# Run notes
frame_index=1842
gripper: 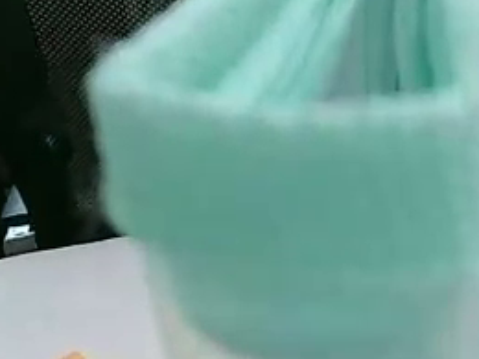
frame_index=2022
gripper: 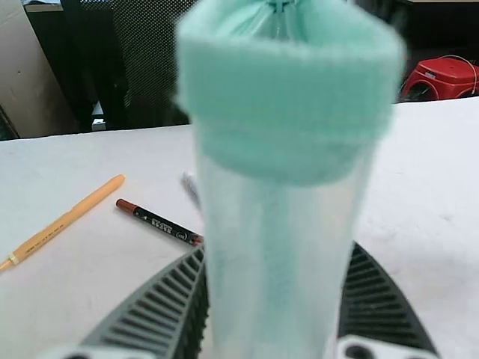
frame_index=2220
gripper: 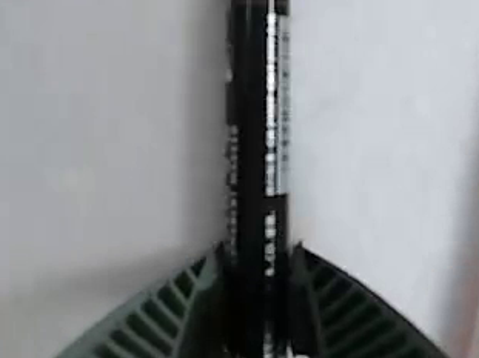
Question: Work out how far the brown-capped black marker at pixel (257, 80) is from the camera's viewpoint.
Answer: 13.1 centimeters

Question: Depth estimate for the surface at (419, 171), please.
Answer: 14.0 centimeters

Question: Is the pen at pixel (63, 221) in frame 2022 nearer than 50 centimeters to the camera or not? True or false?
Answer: true

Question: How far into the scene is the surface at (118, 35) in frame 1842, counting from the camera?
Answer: 63.0 centimeters

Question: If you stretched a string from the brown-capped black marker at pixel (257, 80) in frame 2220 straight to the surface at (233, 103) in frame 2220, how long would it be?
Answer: 0.7 centimeters

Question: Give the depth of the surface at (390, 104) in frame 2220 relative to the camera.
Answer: 13.7 centimeters

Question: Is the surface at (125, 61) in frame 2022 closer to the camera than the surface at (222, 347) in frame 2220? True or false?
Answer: false

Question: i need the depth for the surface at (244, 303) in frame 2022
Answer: 12.1 centimeters

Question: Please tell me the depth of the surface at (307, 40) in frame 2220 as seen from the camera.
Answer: 13.4 centimeters

